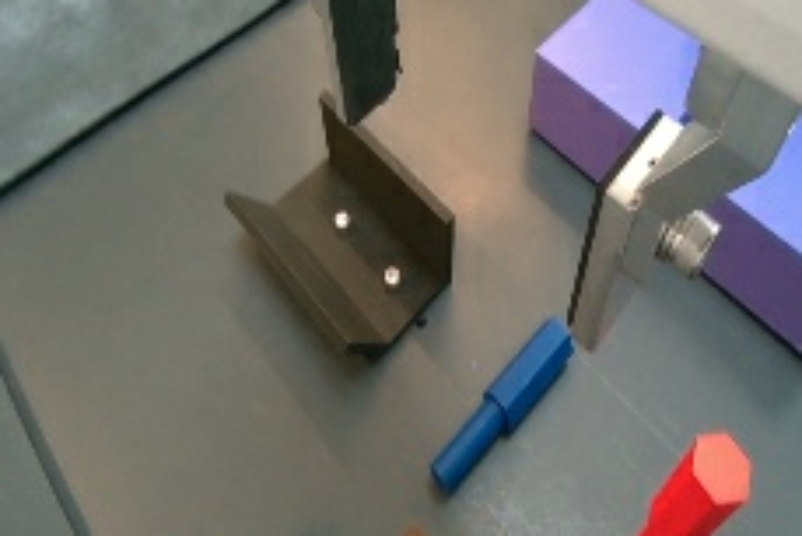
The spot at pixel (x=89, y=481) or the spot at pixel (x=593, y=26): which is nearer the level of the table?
spot at pixel (x=89, y=481)
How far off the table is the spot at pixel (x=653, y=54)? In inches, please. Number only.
2.1
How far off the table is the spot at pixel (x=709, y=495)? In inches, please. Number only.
3.9
